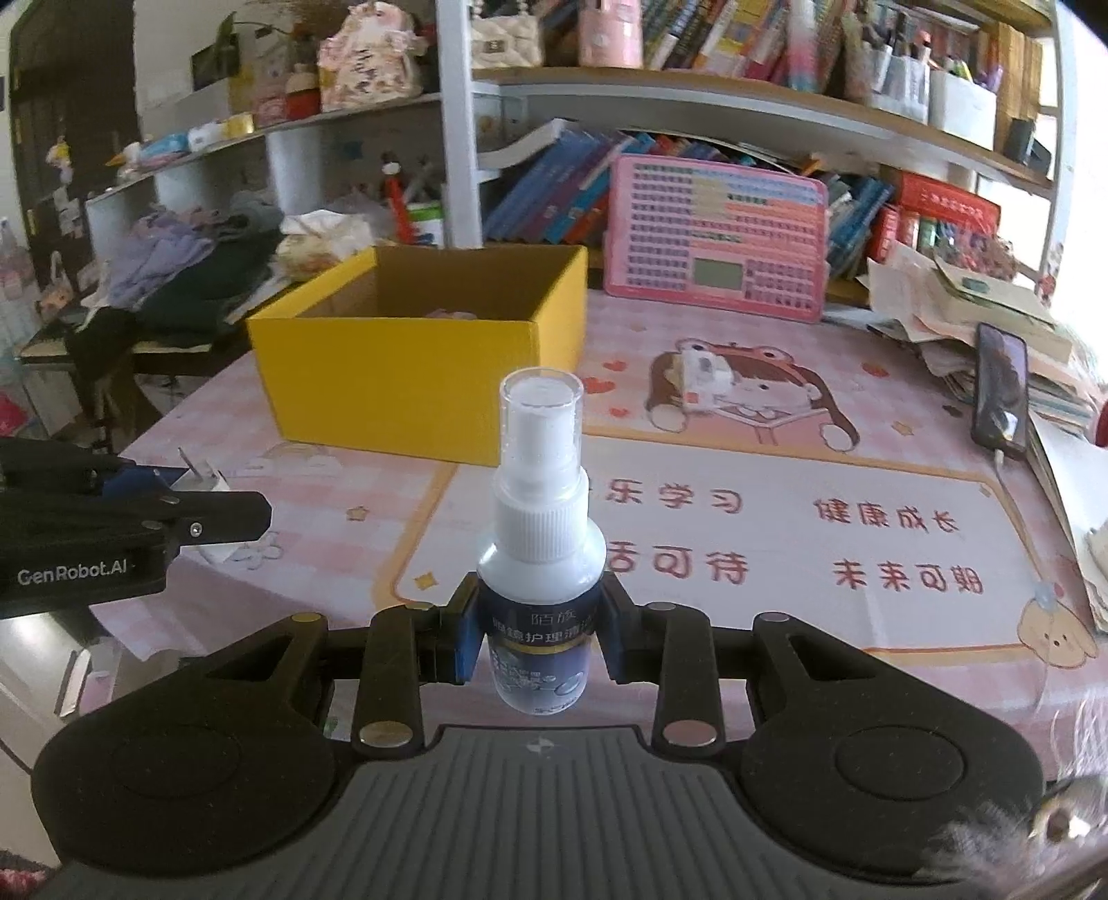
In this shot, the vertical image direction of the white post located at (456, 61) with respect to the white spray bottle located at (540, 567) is up.
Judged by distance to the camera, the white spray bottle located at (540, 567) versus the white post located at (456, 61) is closer.
